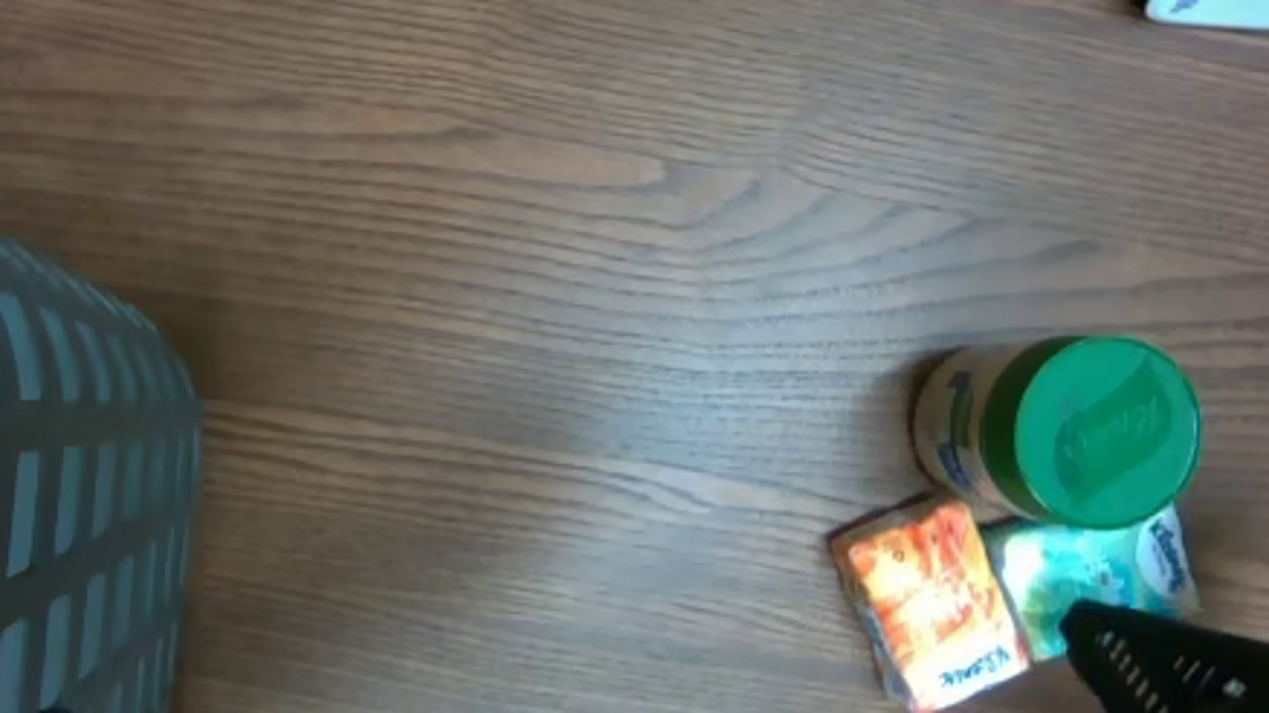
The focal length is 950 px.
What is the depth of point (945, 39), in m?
0.385
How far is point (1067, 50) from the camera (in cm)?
38.8
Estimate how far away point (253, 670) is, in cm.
38.2
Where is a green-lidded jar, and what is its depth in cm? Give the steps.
Pixel: (1058, 424)
Edge pixels: (914, 431), (1200, 431)
Size in the image = 1200 − 914 = 286 px
Real size ≈ 9.8 cm
Distance = focal length × real size / size in the image = 950 × 9.8 / 286 = 32.6 cm
